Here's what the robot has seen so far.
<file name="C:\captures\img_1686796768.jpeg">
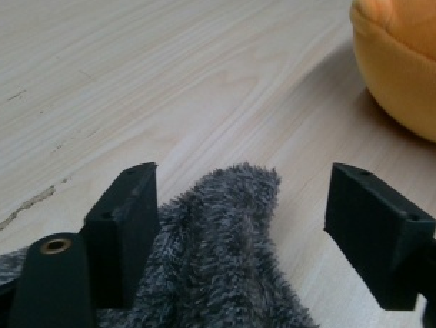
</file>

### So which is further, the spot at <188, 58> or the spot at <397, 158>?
spot at <188, 58>

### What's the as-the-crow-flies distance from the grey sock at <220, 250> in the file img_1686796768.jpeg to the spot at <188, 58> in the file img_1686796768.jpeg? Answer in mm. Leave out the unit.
167

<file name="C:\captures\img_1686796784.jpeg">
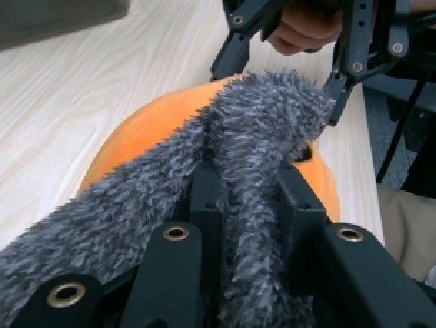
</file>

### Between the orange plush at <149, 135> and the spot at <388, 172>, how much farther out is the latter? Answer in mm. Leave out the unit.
1052

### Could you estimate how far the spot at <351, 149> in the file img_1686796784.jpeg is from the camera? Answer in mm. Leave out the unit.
272

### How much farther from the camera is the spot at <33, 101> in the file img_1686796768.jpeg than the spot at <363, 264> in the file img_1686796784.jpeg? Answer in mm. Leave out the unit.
139

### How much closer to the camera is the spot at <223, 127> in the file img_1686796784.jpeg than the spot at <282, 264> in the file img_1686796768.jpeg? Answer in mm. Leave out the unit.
49

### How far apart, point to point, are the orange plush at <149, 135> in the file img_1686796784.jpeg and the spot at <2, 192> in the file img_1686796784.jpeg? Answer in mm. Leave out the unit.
147

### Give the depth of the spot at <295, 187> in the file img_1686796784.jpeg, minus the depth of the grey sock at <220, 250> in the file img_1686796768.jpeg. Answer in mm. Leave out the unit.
-26

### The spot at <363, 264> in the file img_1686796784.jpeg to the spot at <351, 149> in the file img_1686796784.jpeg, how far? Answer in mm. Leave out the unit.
231

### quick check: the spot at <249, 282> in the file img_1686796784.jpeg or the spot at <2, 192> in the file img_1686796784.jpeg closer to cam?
spot at <249, 282> in the file img_1686796784.jpeg

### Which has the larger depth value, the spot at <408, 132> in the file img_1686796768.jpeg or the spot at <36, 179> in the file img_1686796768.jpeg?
spot at <408, 132> in the file img_1686796768.jpeg

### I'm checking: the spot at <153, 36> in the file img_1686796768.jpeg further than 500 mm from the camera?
No.

